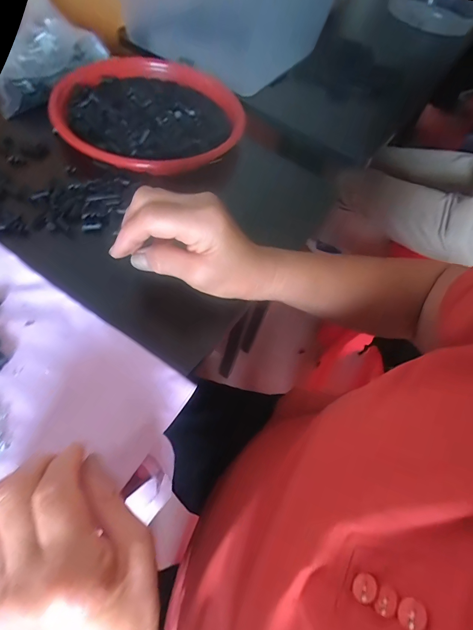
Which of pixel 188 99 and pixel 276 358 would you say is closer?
pixel 188 99

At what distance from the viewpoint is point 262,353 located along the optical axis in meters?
1.154

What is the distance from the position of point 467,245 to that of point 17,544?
91.7cm

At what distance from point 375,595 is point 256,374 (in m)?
1.033

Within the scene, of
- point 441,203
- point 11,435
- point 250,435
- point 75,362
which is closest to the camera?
point 11,435

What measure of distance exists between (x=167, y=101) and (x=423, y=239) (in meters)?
0.626

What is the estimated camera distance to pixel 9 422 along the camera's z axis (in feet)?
0.837

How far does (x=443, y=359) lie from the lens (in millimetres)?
228

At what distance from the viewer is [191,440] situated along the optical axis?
0.475 meters

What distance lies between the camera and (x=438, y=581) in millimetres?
150

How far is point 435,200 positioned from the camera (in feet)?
2.686

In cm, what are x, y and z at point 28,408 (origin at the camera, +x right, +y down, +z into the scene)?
(-15.9, 7.1, 26.2)

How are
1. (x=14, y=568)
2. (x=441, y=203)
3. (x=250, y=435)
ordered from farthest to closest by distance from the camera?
1. (x=441, y=203)
2. (x=250, y=435)
3. (x=14, y=568)

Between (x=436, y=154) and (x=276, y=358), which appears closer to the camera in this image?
(x=436, y=154)

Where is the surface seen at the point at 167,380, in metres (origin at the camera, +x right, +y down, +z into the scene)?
(-0.057, 0.054, 0.285)

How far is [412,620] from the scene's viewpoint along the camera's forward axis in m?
0.146

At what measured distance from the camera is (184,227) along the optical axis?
24.7 centimetres

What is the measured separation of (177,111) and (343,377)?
940mm

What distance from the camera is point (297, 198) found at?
896 millimetres

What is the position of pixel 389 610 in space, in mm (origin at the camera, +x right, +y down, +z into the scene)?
(69, 133, 155)

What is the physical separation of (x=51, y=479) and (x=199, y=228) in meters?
0.178

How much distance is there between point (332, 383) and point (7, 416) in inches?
40.59

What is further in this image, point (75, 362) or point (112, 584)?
point (75, 362)
